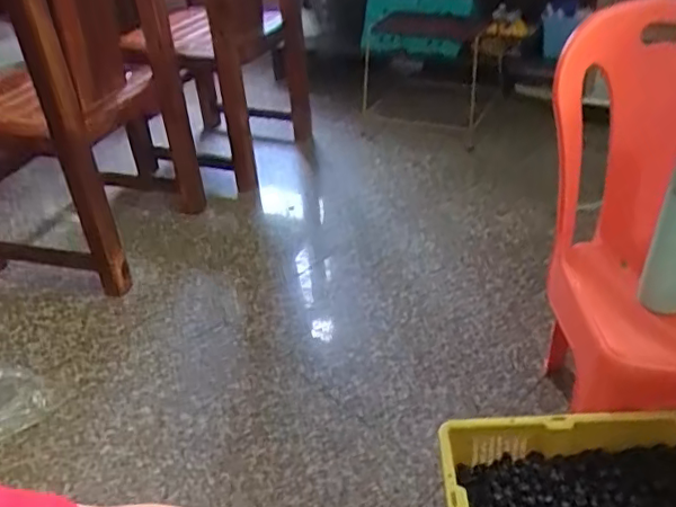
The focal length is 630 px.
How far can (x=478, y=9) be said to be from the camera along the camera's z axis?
6.641ft

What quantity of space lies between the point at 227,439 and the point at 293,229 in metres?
0.595

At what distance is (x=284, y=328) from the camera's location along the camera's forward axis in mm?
1333

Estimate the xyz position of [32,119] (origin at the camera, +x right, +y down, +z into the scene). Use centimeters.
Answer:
(-64.5, -28.2, 135.8)

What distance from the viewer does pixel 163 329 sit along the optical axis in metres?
1.345

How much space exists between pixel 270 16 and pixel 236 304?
84.4cm

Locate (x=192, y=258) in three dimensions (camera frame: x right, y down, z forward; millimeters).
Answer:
(-370, 13, 1617)

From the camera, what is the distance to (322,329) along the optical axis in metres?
1.316

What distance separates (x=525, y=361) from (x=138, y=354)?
0.771 meters

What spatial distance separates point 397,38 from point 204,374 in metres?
1.231

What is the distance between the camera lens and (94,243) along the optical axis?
1398 mm

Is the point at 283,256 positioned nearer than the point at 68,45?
No

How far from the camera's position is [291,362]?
1251 mm

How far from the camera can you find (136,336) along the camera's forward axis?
134.7 cm

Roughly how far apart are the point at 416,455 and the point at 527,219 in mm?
737

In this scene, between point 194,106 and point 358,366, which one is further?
point 194,106

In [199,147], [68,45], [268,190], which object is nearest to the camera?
[68,45]

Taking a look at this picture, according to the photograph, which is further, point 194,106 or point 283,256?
point 194,106

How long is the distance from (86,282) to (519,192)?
1082mm

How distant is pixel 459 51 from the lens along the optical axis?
2094mm

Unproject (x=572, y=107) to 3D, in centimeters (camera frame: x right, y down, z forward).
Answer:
(33.8, -21.0, 89.2)

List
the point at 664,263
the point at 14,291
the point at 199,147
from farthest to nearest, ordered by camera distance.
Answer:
the point at 199,147 → the point at 14,291 → the point at 664,263

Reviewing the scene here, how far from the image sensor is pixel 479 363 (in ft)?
3.910
